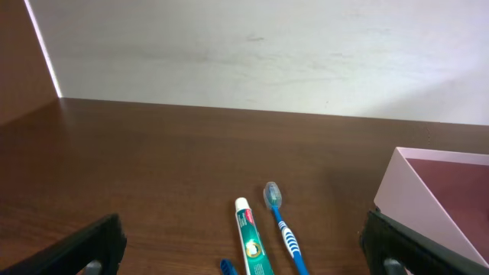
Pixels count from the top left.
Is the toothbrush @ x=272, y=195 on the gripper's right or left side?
The answer is right.
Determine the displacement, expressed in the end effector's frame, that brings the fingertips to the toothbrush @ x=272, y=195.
Shift 3.7 centimetres to the right, 14.1 centimetres down and 19.1 centimetres forward.
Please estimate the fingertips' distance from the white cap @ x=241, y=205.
I'd put it at 22.0 centimetres.
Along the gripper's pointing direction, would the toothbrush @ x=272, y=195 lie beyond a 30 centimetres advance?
no
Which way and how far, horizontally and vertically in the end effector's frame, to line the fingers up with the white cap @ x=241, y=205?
In the end effector's frame, pointing the fingers straight at the white cap @ x=241, y=205 calls for a shift of 0.4 centimetres to the left and 13.9 centimetres down.
